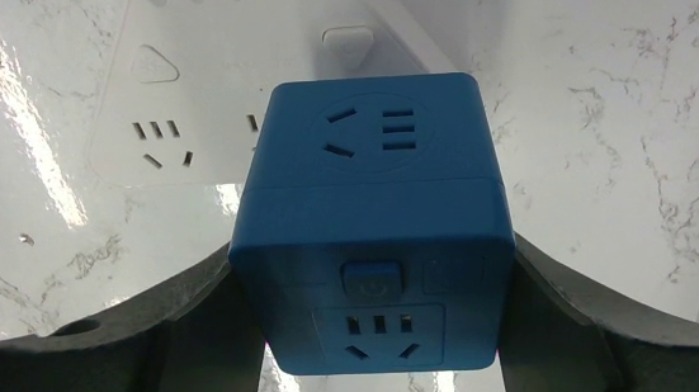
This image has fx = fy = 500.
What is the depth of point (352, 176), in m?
0.110
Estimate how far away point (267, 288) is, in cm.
10.8
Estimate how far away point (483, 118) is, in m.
0.125
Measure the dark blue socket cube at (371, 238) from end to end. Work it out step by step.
Actual size ≈ 7.8 cm
Edge pixels: (365, 78), (376, 372)
Size in the image = √((376 − 365)² + (372 − 78)²) = 294 px
